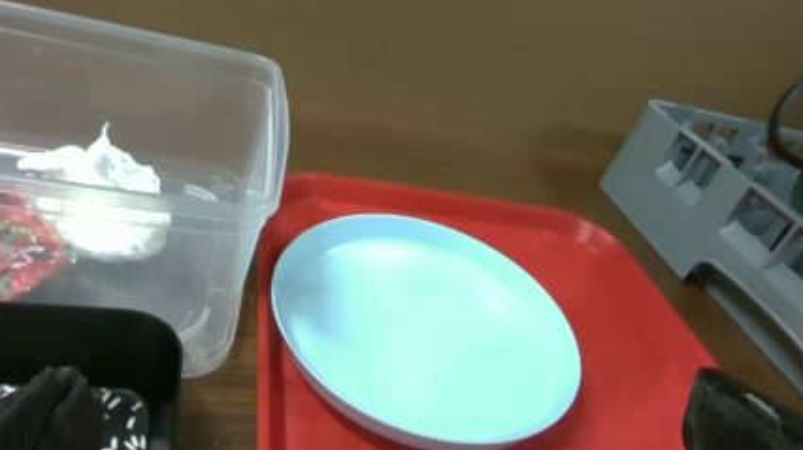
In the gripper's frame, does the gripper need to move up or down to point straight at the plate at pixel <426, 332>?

Down.

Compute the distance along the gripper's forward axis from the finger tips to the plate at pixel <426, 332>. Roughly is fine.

9 inches.

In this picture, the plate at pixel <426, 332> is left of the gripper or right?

Right.

